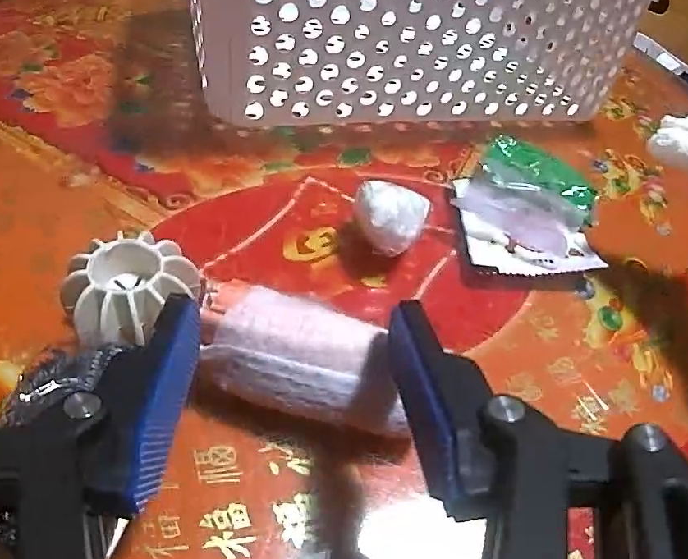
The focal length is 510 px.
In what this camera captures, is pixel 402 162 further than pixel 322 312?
Yes

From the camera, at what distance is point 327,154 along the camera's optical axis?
10.04 inches

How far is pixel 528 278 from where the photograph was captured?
0.215 metres

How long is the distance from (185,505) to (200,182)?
0.148m

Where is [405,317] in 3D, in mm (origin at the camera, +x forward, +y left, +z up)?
(118, -14, -9)

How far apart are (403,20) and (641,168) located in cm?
20.9

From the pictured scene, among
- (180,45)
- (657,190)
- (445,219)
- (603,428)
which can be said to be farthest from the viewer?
(180,45)

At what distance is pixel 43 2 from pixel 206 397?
42.7 centimetres

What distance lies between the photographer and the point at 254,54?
0.693 feet

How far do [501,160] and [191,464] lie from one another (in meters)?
0.201

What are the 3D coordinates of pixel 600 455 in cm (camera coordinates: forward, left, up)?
(7.7, -4.5, -3.3)

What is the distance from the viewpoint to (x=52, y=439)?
0.067 m

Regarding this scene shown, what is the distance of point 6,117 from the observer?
0.234 metres

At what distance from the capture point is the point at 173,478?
0.443ft

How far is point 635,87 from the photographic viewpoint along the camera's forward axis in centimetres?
41.4

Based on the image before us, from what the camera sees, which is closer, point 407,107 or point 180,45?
point 407,107

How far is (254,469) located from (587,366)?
0.434 ft

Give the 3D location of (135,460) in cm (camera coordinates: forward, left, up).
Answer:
(6.9, 3.1, -2.9)

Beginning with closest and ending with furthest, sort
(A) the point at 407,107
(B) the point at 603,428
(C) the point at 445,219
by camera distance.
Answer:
(B) the point at 603,428 → (C) the point at 445,219 → (A) the point at 407,107

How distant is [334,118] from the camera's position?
250 millimetres

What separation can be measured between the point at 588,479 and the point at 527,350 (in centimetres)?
12.0

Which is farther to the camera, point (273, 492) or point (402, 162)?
point (402, 162)

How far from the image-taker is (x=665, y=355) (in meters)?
0.194
